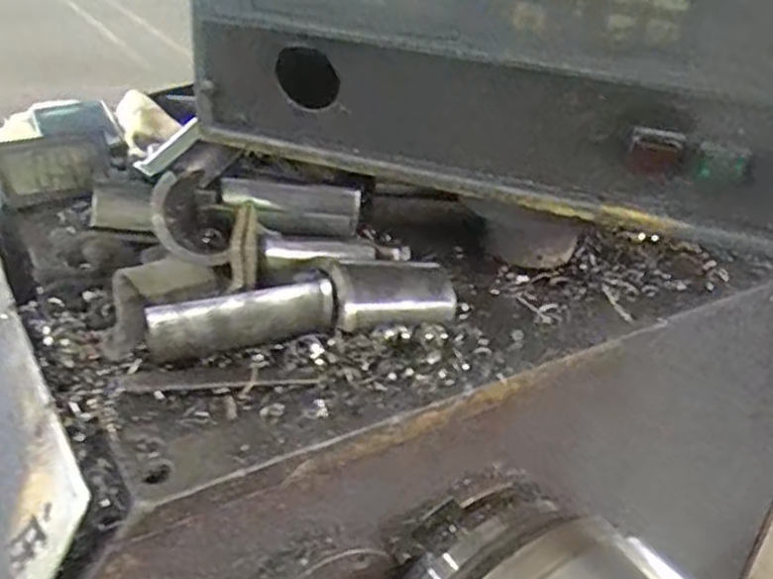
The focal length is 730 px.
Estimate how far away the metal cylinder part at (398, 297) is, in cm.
49.6
